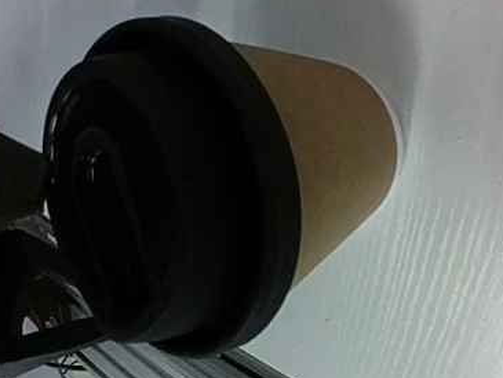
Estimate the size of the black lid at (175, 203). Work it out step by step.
Real size ~ 7.7 cm
Endpoints: (130, 21), (213, 351)
Size in pixels = sqrt((213 - 130)**2 + (351 - 21)**2) = 340 px
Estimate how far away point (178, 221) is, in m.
0.088
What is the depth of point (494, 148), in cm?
14.7
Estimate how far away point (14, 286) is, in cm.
17.6
